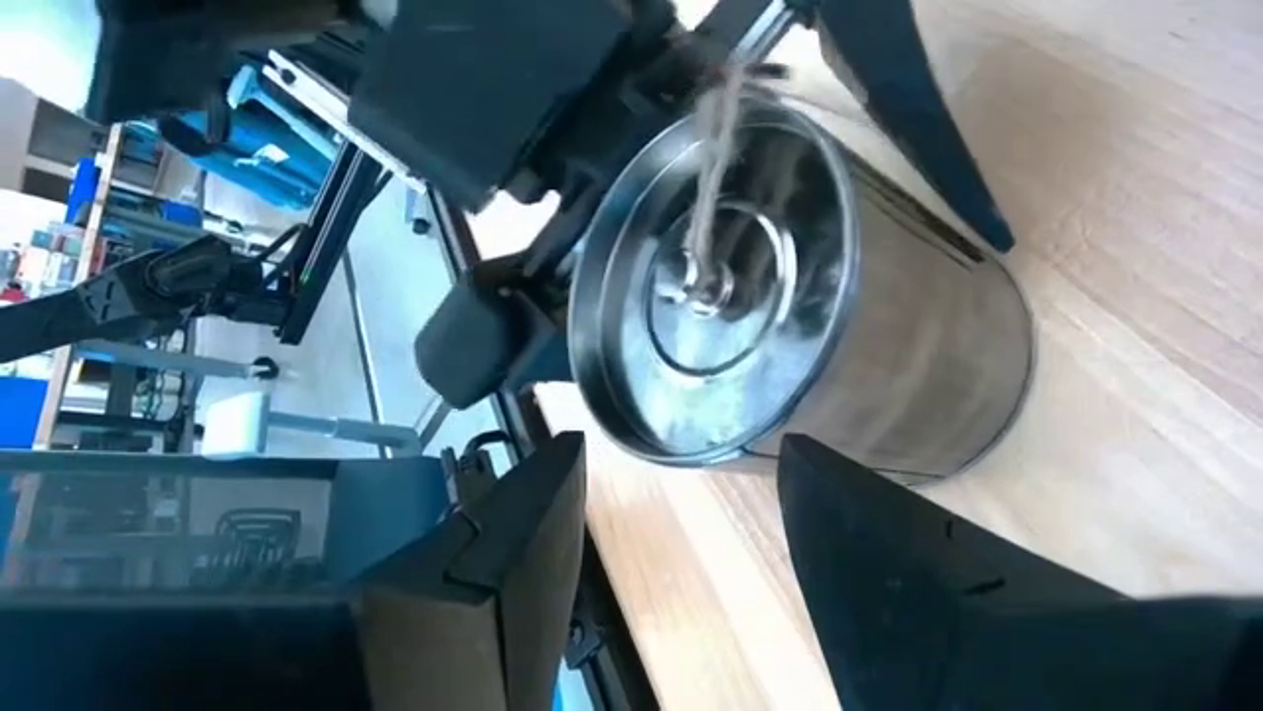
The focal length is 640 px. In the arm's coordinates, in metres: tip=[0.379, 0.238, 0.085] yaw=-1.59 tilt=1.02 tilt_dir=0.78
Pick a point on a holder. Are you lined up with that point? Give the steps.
Holder: pixel (792, 315)
Where the gripper would land if lowered straight down: (754, 466)
Error right in the picture ≈ 0.009 m
Error up in the picture ≈ 0.028 m
Picture right, in the arm's axes = (cos(yaw), sin(yaw)) = (cos(-1.59), sin(-1.59)) = (-0.019, -1.000)
Picture up, in the arm's axes = (-sin(yaw), cos(yaw)) = (1.000, -0.019)
Move = error right × picture right + error up × picture up = 0.009 × (-0.019, -1.000) + 0.028 × (1.000, -0.019) = (0.028, -0.010) m
Target = tip + move = (0.379, 0.238) + (0.028, -0.010) = (0.407, 0.228) m
Length of the move = √(0.028² + (-0.010)²) = 0.030 m
Lined up (within 0.02 m)? 0.030 ≥ 0.02, so no
